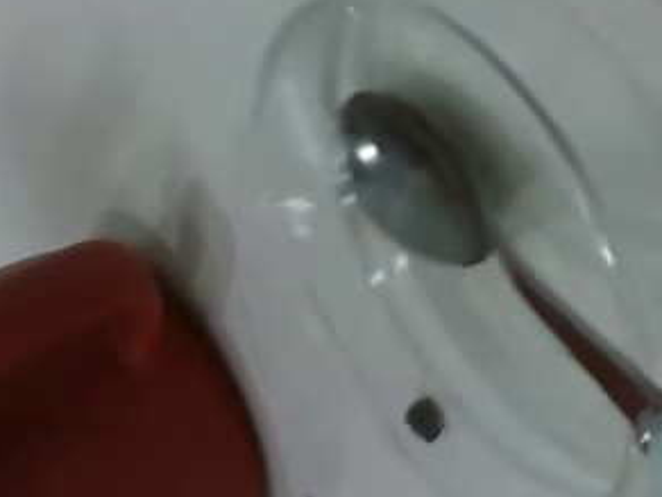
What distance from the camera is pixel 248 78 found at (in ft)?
0.822

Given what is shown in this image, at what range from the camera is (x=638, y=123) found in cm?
16.7

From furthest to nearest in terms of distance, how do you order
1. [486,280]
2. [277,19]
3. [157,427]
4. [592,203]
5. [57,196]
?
[57,196] → [157,427] → [277,19] → [486,280] → [592,203]

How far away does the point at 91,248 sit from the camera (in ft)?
0.917

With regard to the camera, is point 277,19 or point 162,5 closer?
point 277,19

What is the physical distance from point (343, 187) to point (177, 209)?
86 mm

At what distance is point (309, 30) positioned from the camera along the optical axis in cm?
22.2

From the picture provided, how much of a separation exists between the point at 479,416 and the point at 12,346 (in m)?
0.095

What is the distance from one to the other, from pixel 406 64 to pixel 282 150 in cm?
5.7

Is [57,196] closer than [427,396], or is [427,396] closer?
[427,396]

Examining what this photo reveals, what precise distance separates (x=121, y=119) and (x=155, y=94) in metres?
0.024

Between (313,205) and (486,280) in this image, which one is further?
(313,205)

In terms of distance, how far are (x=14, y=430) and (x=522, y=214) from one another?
0.458ft

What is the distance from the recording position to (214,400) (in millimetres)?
307

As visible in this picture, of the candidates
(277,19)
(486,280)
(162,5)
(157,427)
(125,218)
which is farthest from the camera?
(125,218)

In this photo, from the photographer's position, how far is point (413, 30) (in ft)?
0.637

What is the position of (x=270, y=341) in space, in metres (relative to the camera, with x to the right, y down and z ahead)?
(-0.013, 0.020, 0.290)

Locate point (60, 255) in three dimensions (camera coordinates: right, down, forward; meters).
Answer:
(-0.055, 0.001, 0.279)

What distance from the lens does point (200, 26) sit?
258 mm

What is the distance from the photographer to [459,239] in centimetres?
19.0

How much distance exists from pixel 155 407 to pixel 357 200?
0.099 metres

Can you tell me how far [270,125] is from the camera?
24.9cm

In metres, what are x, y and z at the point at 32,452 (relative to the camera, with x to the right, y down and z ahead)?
(-0.062, 0.042, 0.287)
